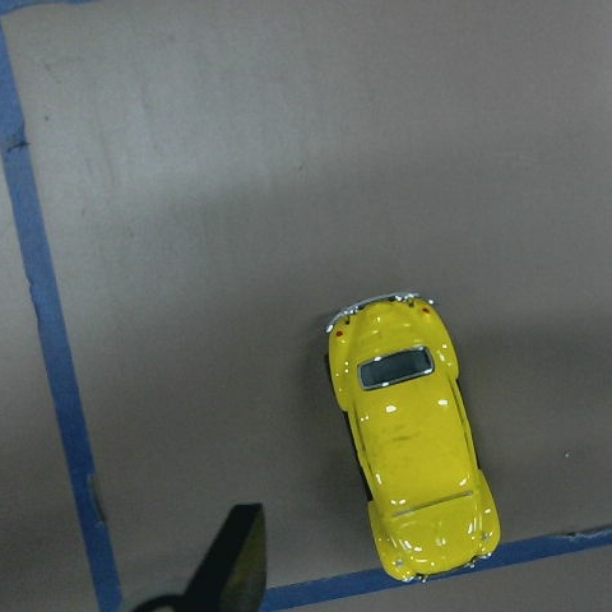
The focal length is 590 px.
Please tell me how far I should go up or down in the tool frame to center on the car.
10mm up
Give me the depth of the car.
201mm
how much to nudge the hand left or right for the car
7mm left
